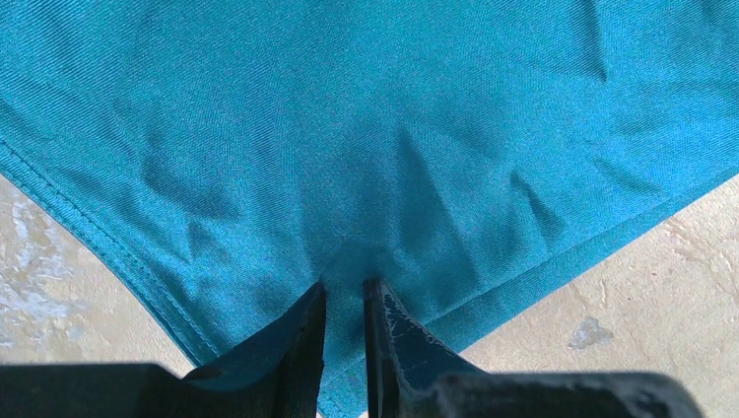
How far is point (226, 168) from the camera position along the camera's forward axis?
0.418 ft

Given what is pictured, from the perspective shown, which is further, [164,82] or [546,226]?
[546,226]

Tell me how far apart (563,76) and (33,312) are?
0.193 m

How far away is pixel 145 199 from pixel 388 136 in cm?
7.6

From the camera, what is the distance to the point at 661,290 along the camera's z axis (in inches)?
6.36

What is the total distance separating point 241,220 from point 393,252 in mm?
50

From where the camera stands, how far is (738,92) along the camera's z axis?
0.421ft

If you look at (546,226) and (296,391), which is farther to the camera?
(546,226)

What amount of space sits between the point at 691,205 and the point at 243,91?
0.504 ft

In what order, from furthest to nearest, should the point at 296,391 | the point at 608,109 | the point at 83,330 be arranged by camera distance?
1. the point at 83,330
2. the point at 608,109
3. the point at 296,391

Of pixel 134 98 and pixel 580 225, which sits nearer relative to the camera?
pixel 134 98

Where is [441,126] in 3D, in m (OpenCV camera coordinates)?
(0.022, -0.025, 0.128)

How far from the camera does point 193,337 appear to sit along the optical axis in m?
0.148

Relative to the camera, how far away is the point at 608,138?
133mm

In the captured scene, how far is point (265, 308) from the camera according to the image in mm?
147

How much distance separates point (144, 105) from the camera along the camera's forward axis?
11.9cm

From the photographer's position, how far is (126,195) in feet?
0.420

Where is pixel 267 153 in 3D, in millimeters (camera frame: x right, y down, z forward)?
(-31, -17, 127)

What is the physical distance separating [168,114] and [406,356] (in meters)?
0.093

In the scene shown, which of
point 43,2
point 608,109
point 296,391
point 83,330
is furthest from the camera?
point 83,330

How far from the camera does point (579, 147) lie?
0.133m

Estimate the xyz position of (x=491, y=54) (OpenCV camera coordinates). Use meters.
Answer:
(0.035, -0.044, 0.121)

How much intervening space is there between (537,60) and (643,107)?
3.9 cm
